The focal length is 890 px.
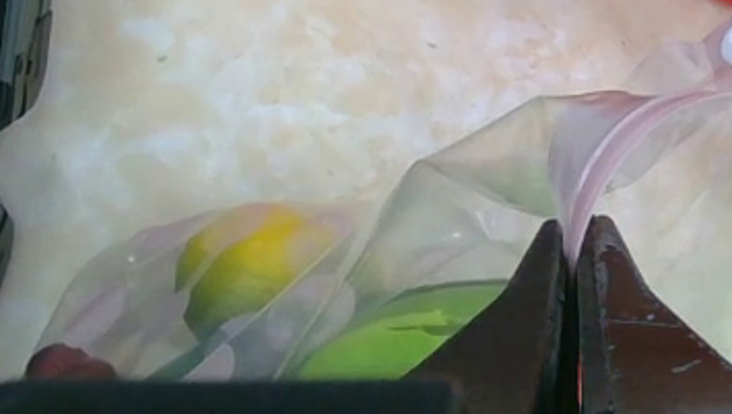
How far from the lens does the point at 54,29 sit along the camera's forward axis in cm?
44.2

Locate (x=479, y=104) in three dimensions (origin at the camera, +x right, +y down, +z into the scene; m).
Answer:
(0.059, -0.054, 0.463)

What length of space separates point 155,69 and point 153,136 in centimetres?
3.4

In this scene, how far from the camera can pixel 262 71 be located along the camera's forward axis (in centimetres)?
45.1

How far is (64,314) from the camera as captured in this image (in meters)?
0.403

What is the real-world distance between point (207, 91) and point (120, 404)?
0.416 m

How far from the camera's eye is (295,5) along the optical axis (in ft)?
1.523

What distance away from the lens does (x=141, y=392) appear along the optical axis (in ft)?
0.123

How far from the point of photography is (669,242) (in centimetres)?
44.4

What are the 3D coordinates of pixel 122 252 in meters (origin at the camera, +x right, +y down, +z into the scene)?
(-0.099, 0.018, 0.415)

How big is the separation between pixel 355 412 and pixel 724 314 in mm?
450

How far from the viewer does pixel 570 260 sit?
5.01 inches

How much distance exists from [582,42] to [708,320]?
0.548ft

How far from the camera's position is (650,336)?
3.63 inches

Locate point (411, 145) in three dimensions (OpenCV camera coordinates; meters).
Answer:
(0.024, -0.031, 0.450)

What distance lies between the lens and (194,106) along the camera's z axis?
1.445ft
